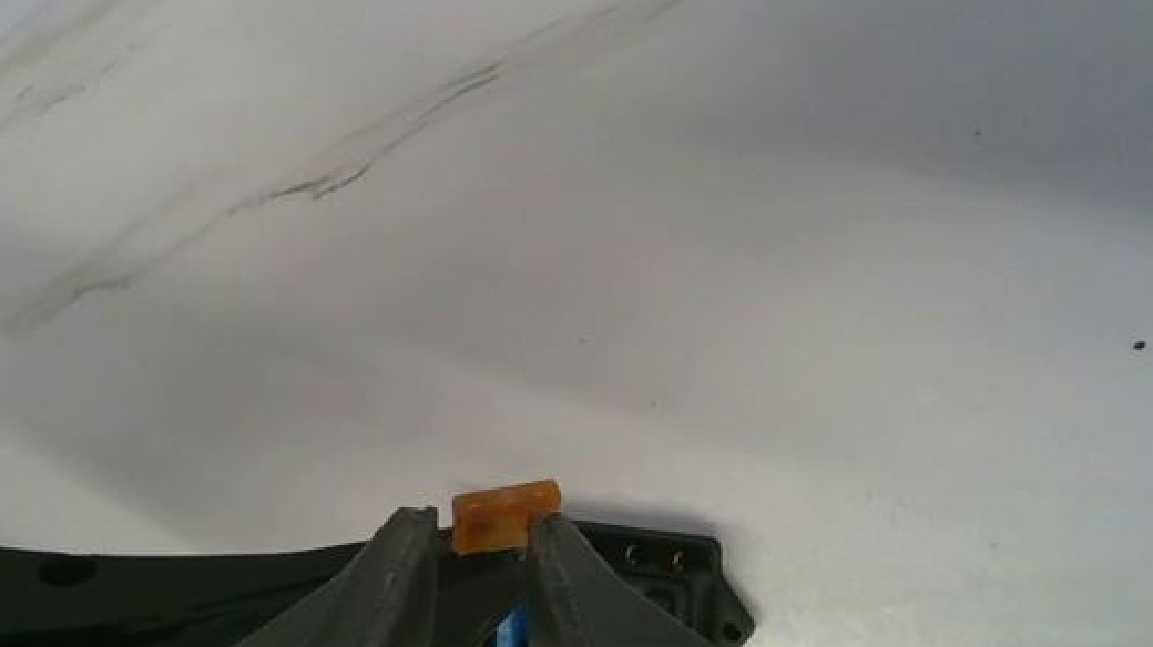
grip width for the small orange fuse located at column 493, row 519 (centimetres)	1
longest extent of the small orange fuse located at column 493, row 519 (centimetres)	2
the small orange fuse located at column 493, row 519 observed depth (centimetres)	15
